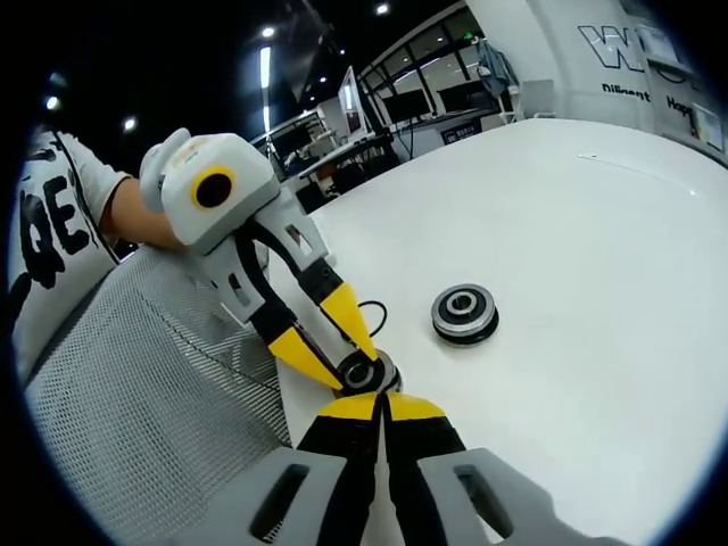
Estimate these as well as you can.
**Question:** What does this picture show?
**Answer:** Two grippers with yellow tips are at the edge of a white table, near a round metal part, with a similar part lying nearby.

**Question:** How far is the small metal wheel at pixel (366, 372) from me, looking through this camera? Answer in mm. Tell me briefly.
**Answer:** 136 mm, roughly.

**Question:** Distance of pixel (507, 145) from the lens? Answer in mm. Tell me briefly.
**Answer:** It's roughly 469 mm from the lens.

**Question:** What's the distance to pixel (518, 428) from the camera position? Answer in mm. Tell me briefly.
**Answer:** 88 mm or so.

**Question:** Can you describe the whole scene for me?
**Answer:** A person in a white shirt with black lettering sits by a white table, with a white gripper with yellow tips in front of them reaching toward a round metal part. A second yellow-tipped gripper pokes in from the bottom of the view, and another round part rests on the table. Behind is an office-like room with desks, monitors, ceiling lights and a white wall with lettering.

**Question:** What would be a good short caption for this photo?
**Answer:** Yellow-tipped grippers handling round metal parts

